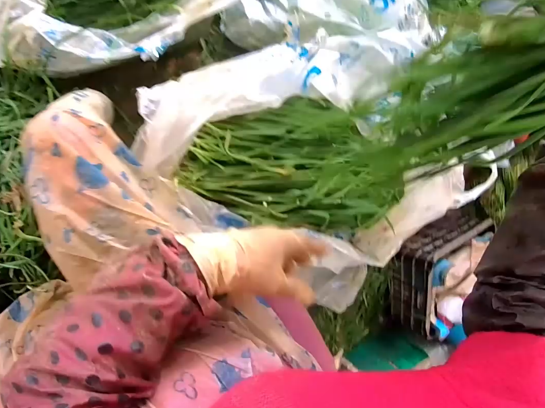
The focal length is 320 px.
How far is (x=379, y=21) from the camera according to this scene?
0.551 m

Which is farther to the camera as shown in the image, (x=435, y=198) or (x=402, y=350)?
(x=402, y=350)

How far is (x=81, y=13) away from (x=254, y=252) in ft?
2.068

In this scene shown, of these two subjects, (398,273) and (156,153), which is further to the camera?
(398,273)

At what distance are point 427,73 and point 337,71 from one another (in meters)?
0.292

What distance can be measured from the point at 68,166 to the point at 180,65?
601 mm

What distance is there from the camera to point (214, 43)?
29.68 inches

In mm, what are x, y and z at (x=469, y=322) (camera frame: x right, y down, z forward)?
(203, 121, 260)

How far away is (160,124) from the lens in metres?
0.333

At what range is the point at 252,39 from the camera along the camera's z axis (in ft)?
2.196

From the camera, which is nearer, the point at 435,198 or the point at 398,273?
the point at 435,198

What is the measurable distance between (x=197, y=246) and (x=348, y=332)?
98.3 cm

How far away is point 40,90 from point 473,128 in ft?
2.427

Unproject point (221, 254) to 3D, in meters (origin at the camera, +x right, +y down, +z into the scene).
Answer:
(-0.041, 0.041, 0.251)

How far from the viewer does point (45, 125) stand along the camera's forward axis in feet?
0.863

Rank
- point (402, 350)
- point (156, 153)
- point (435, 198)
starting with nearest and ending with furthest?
point (156, 153) → point (435, 198) → point (402, 350)

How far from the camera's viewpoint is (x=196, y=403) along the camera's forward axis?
23.1 cm

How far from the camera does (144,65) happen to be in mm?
726

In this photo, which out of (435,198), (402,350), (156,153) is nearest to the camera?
(156,153)

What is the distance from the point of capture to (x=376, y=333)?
1104 mm

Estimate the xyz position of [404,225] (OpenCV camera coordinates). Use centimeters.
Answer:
(24.0, 4.0, 53.6)

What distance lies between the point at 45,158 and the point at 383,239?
583 mm

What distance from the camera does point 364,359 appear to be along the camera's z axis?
101.5 cm
